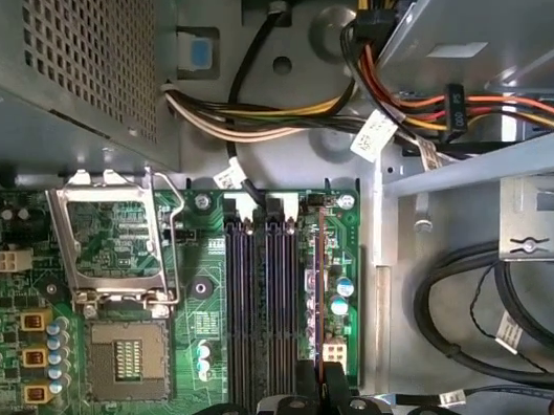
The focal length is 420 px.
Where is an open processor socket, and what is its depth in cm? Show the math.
Position in the image: (124, 356)
Edge pixels: (88, 362), (167, 359)
Size in the image = sqrt((167 - 88)^2 + (362 - 359)^2) = 79 px
Physical size ≈ 4.0 cm
Distance from the camera = focal length * physical size / size in the image = 420 * 4.0 / 79 = 21.3 cm
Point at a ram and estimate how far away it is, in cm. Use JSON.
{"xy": [316, 293], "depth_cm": 20.5}
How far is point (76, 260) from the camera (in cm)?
20.2
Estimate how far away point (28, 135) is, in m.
0.114
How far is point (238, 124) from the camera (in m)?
0.202
